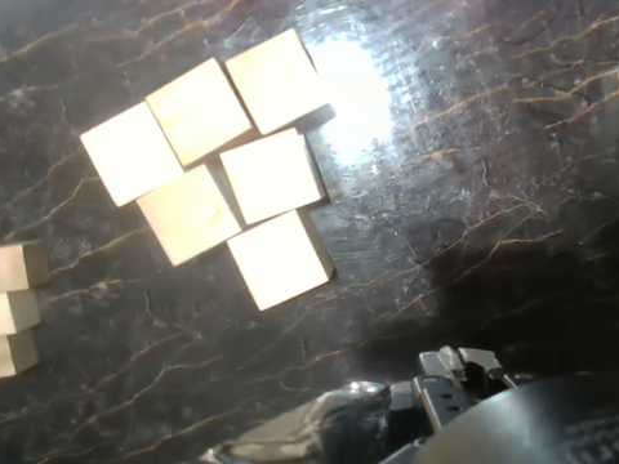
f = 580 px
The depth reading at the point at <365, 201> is 0.409 meters.
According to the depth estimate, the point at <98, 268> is 0.436 meters from the camera.
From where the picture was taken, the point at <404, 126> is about 0.400 meters away.
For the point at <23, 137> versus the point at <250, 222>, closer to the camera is the point at <250, 222>.
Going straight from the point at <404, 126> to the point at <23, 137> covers 0.268 meters.
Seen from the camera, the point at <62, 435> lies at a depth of 0.453 meters.
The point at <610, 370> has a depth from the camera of 0.400 meters.
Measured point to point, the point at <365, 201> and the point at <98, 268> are 0.199 meters apart.
